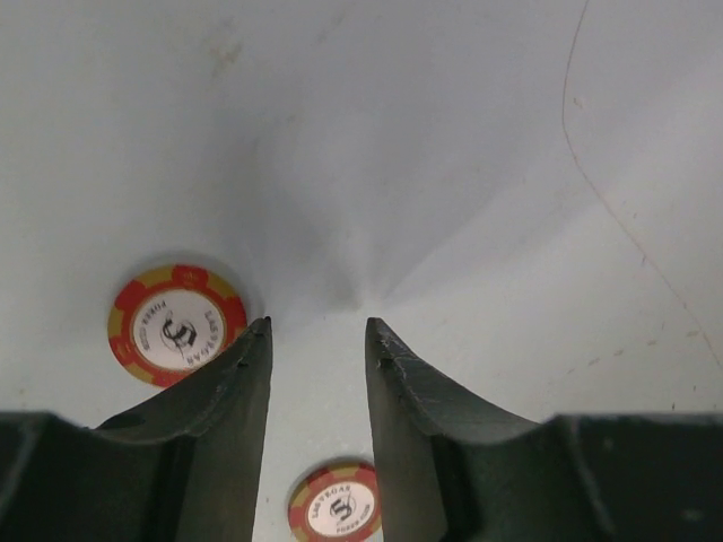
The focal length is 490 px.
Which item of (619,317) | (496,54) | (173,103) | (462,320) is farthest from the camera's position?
(619,317)

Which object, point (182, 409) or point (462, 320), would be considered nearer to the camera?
point (182, 409)

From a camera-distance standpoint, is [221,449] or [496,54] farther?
[496,54]

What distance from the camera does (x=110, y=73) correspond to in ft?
0.38

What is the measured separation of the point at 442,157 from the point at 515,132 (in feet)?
0.08

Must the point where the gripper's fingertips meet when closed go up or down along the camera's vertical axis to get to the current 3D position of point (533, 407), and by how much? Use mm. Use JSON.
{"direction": "down", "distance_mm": 34}

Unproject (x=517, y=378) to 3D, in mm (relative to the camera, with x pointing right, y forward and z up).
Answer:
(58, 188, -41)

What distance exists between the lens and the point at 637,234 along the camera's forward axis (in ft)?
0.60

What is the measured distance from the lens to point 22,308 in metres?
0.13

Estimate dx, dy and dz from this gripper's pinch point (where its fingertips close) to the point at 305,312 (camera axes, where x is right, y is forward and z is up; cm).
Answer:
(-0.4, 0.4, 0.6)

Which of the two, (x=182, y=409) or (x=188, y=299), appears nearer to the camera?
(x=182, y=409)

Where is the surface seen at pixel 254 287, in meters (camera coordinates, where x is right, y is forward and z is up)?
(-0.032, 0.145, -0.005)

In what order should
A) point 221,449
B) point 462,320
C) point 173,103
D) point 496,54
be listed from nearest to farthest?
point 221,449
point 173,103
point 496,54
point 462,320

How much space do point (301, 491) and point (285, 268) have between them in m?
0.09

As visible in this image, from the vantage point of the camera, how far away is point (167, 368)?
0.14 meters

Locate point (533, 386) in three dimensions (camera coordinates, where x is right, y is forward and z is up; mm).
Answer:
(65, 191, -44)

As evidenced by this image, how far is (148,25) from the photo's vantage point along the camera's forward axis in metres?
0.12

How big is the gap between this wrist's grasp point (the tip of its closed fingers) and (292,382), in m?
0.02

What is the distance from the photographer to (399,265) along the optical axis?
0.16 metres

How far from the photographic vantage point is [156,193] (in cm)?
12.8

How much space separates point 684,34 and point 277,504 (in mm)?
208

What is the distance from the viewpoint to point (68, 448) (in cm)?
3.8

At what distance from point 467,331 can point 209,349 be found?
8.8 centimetres

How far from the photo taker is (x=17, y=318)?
0.13 meters

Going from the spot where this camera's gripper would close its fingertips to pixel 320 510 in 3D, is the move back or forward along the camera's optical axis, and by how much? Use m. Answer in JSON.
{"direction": "forward", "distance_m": 0.031}

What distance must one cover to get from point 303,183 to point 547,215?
0.276 feet
